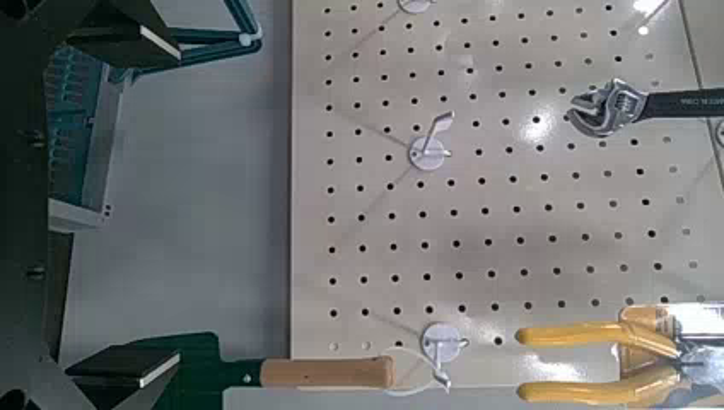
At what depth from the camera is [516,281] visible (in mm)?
329

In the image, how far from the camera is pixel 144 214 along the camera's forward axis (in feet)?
1.317

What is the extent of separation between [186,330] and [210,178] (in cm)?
16.0

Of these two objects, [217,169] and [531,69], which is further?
[217,169]

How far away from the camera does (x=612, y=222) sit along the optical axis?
33.1cm

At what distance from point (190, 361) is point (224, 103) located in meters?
0.284

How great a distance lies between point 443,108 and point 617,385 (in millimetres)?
264

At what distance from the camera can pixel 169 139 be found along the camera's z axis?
0.419 metres

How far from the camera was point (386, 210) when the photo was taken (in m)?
0.351

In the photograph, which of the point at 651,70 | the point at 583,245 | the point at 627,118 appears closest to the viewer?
the point at 627,118

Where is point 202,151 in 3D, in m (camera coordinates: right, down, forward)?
(-0.180, -0.063, 0.412)

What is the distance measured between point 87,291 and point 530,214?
0.457m

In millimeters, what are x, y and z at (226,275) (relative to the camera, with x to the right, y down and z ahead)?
(-141, 71, 379)

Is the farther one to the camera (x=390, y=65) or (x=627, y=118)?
(x=390, y=65)

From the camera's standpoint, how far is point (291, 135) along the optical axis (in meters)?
0.405

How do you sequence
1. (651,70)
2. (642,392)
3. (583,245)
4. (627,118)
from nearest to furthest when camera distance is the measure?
1. (642,392)
2. (627,118)
3. (583,245)
4. (651,70)

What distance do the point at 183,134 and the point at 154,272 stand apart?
156 mm

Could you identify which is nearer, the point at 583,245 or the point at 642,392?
the point at 642,392

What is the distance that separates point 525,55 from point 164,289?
44.0 cm

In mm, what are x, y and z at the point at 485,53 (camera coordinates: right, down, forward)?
(124, -156, 374)

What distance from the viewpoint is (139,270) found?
389mm

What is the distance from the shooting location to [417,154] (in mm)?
356

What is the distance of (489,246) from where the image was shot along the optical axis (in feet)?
1.105
